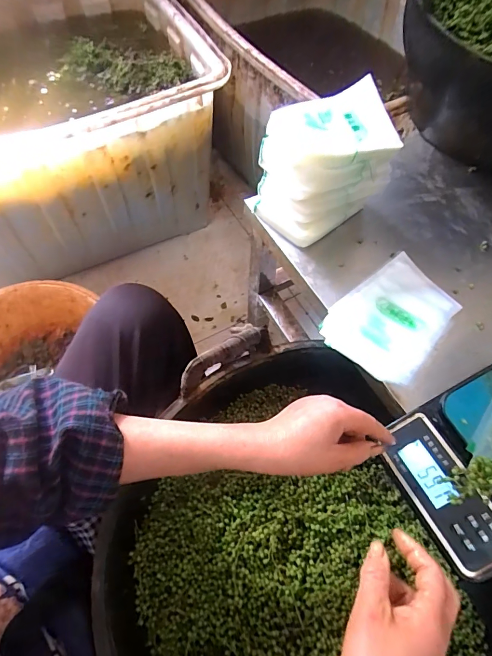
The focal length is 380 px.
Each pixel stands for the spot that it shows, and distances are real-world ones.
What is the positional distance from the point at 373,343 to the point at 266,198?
10.15 inches

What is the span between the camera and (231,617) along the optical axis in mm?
410

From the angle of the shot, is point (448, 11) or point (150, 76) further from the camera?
point (150, 76)

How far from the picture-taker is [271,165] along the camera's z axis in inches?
20.80

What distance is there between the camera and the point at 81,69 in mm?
922

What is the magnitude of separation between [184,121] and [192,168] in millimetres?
122

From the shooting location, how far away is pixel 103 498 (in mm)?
297

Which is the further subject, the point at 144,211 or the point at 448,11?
the point at 144,211

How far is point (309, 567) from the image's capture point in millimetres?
449

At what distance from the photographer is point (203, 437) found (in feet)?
1.083

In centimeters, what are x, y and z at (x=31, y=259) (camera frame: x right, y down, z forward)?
(-53.4, -17.0, 95.9)

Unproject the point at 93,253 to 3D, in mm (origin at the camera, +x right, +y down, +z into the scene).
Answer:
(-404, -197, 1019)

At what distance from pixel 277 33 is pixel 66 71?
0.704 meters

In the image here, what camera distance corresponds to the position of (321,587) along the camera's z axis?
0.438m

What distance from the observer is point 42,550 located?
14.26 inches

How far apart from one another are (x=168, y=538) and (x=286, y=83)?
830 millimetres

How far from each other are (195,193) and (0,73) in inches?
20.45

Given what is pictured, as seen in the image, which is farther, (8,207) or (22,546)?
(8,207)

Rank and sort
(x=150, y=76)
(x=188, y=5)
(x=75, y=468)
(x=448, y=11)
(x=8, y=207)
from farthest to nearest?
(x=188, y=5) > (x=150, y=76) > (x=8, y=207) > (x=448, y=11) > (x=75, y=468)

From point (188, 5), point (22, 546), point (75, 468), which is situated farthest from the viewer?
point (188, 5)

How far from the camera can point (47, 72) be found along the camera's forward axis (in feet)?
2.944

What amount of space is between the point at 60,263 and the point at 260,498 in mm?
821

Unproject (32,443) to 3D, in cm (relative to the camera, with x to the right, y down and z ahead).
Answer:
(-15.2, 8.2, 27.3)
